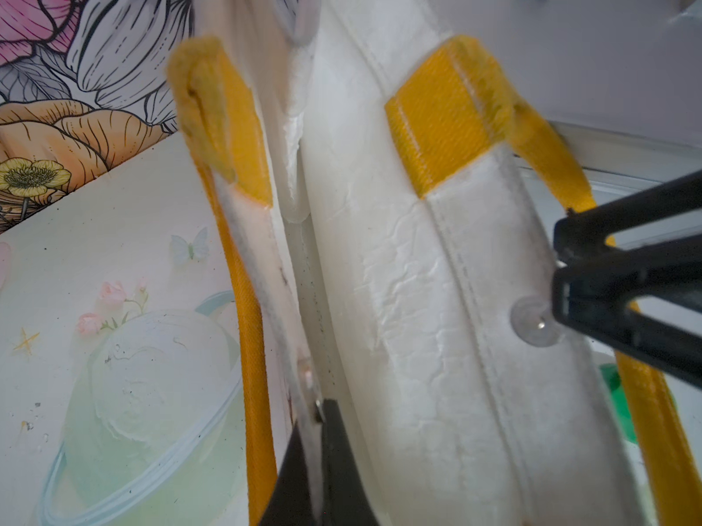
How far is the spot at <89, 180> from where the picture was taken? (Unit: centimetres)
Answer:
Maybe 31.2 cm.
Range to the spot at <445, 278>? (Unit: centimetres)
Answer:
About 11.4 cm from the camera.
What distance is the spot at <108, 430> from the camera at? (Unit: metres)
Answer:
Looks like 0.269 m.
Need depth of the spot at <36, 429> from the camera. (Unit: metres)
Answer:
About 0.266 m from the camera.
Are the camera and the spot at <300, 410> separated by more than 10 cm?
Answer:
No
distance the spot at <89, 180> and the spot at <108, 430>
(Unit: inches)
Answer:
They're about 10.1 in apart.
